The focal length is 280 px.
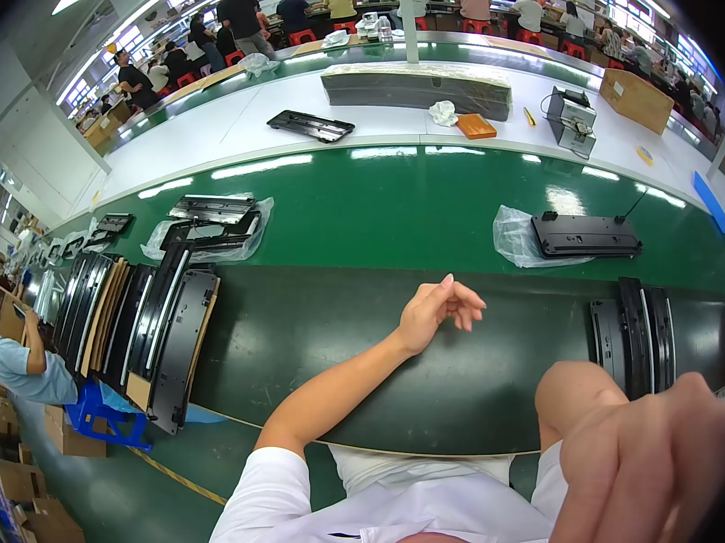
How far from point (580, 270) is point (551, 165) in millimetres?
478

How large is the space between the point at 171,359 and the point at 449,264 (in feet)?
1.970

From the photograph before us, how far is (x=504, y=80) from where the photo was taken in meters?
0.630

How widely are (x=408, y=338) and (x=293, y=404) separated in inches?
7.25

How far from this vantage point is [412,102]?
788 millimetres

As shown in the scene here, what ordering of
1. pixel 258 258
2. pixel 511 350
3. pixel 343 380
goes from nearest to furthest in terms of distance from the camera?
pixel 343 380
pixel 511 350
pixel 258 258

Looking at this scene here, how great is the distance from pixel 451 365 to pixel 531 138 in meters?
0.734

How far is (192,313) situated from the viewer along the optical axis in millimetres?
496

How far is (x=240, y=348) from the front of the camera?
20.26 inches

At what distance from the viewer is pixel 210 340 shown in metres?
0.541

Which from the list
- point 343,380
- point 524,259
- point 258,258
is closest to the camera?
point 343,380

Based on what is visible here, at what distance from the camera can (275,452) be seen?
0.955ft

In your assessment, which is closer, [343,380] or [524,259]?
[343,380]

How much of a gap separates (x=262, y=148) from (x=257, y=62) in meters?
0.994

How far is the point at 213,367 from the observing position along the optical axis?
0.506 m

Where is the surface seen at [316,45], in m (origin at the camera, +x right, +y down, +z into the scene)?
(-0.254, -1.432, 1.304)

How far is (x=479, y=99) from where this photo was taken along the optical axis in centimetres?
68.9

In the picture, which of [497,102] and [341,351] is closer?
[341,351]

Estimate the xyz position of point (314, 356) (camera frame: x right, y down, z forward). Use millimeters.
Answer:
(-86, 153, 482)

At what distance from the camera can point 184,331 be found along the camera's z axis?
48.2cm

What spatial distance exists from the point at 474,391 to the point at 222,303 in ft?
1.802

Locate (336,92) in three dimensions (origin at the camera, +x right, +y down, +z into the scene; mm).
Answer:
(-78, -631, 827)

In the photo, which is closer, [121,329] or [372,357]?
[372,357]
